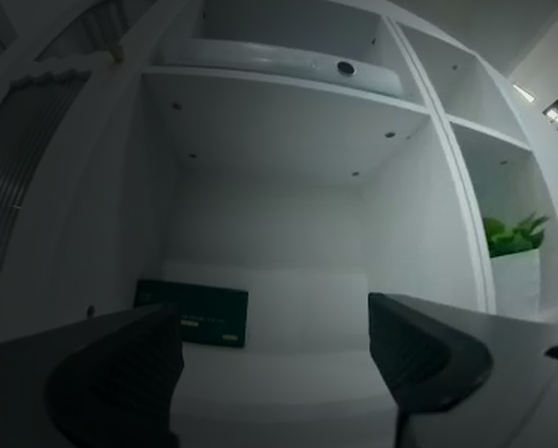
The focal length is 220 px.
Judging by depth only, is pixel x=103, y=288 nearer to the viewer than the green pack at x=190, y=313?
Yes
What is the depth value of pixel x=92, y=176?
6.7 inches
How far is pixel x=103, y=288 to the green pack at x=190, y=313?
4.4 inches
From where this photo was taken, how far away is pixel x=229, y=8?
13.1 inches
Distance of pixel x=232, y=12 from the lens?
13.5 inches
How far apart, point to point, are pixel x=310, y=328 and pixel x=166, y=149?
15.2 inches
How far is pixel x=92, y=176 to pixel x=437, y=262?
15.1 inches
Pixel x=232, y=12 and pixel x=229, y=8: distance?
0.5 inches
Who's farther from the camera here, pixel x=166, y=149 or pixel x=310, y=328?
Pixel x=310, y=328
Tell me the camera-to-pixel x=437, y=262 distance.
9.7 inches
